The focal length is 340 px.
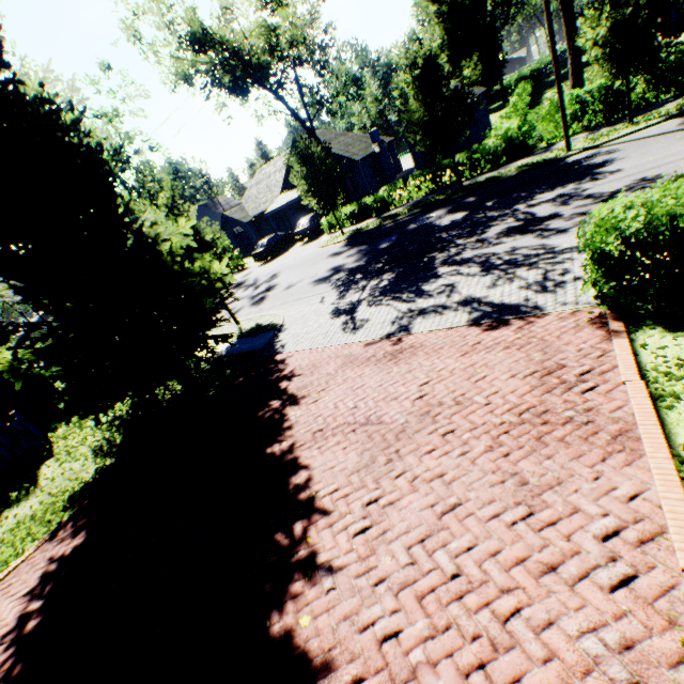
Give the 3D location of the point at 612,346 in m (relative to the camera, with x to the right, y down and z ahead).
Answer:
(4.23, 0.08, 5.34)

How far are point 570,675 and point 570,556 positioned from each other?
901mm

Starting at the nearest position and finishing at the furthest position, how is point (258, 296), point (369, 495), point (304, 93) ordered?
point (369, 495)
point (258, 296)
point (304, 93)

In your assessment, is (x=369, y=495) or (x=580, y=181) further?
(x=580, y=181)

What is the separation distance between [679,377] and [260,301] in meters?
17.3

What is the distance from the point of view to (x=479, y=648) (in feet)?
9.11

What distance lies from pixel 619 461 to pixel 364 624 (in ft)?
10.3

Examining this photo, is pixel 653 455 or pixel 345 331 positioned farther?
pixel 345 331

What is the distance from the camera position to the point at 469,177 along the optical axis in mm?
20672

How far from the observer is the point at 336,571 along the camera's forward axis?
3.87m

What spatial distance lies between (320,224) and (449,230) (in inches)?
671

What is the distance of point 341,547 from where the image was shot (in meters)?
4.10

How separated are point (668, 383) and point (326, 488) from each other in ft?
15.7

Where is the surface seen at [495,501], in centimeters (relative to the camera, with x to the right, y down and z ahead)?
(172, 179, 384)

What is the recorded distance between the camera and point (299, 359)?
10320 millimetres

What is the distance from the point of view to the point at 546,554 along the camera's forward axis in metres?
3.18

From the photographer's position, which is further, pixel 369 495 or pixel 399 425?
pixel 399 425

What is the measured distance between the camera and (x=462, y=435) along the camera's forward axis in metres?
4.95

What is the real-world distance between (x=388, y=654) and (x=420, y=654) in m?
0.29

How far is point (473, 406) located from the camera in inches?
212

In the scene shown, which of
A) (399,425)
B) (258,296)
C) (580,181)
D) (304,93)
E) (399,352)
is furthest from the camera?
(304,93)

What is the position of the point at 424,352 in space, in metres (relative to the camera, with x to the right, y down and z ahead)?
(1.85, 0.23, 7.62)

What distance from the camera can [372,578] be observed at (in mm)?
3625
